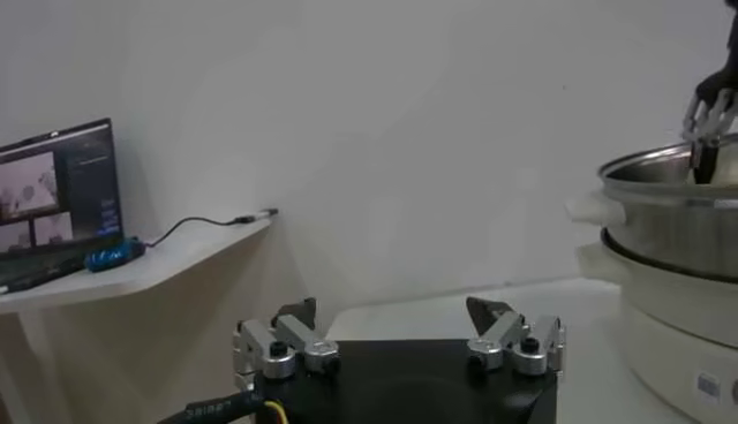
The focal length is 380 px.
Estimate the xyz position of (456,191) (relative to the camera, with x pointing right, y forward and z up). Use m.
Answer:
(0.148, 0.673, 0.042)

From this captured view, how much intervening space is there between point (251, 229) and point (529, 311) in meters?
0.474

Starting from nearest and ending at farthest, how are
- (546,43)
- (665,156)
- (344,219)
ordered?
(665,156), (546,43), (344,219)

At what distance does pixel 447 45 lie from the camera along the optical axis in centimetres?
62.9

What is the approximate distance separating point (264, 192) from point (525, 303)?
0.515 metres

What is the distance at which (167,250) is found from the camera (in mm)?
564

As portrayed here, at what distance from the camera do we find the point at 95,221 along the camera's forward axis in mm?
742

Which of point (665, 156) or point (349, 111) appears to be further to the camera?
point (349, 111)

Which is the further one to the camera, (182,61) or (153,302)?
(153,302)

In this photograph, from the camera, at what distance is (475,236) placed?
26.85 inches

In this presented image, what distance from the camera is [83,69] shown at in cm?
78.1

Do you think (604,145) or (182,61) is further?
(182,61)

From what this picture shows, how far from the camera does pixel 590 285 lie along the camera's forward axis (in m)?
0.618

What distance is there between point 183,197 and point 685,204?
805mm

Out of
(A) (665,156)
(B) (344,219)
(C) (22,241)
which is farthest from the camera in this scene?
(C) (22,241)

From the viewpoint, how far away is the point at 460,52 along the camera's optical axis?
628mm

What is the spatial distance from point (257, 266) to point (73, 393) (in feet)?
2.110

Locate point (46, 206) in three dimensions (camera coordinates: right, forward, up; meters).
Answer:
(-0.666, 0.765, 0.018)

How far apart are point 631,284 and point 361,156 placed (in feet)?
1.526

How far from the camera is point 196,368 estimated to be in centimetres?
85.5

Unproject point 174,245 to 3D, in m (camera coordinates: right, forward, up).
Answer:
(-0.314, 0.599, -0.048)

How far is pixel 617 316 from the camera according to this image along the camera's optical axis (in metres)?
0.519

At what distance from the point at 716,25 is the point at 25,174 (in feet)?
4.131
